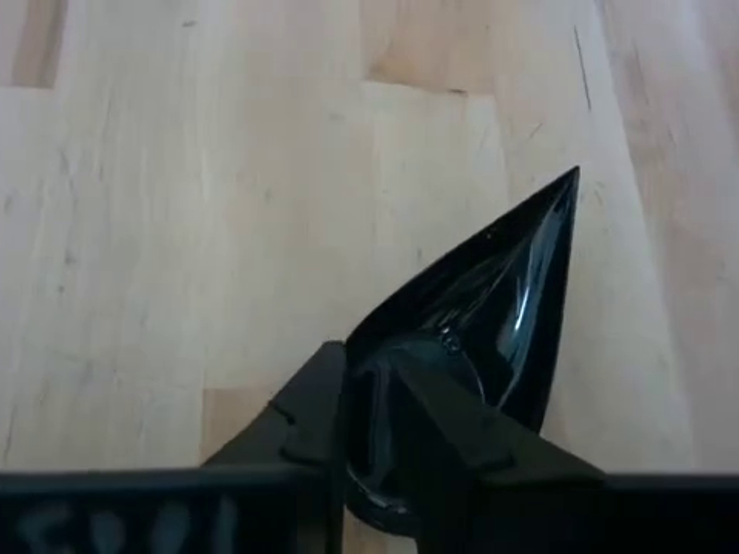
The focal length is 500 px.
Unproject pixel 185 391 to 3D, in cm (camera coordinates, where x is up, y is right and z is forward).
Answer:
(-2.7, -4.4, 11.4)

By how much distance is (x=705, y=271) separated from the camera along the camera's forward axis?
0.165 metres

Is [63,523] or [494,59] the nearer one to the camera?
[63,523]

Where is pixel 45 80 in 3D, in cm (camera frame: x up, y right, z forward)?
(5.3, -8.8, 12.7)

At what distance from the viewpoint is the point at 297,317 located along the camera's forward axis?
0.414 ft

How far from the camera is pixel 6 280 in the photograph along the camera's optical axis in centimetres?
11.0

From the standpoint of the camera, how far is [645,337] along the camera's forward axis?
5.98 inches

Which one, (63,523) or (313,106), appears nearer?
(63,523)

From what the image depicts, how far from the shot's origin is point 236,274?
0.411 feet

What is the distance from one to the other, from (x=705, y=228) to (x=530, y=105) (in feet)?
0.228

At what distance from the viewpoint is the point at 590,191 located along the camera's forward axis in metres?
0.163

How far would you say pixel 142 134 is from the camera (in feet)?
0.425

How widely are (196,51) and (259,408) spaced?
0.338ft

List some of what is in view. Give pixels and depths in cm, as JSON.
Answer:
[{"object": "glossy black teardrop plate", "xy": [491, 308], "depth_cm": 11.4}]

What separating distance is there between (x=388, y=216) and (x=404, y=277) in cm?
1.8

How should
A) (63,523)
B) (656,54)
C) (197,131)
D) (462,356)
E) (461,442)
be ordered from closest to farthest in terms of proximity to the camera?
(63,523) → (461,442) → (462,356) → (197,131) → (656,54)

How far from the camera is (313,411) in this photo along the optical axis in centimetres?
7.4
